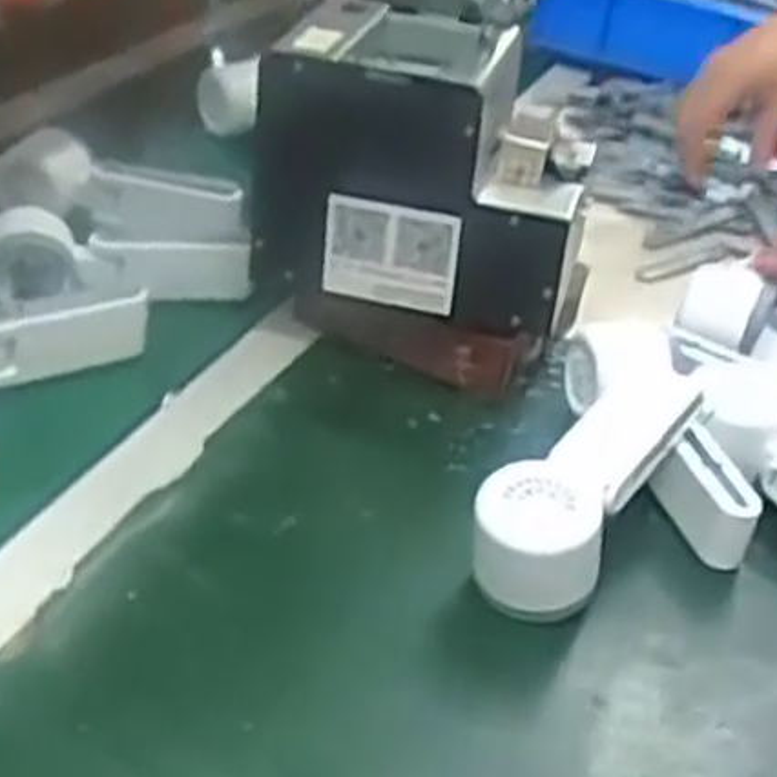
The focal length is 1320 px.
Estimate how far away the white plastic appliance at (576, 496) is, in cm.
66.3
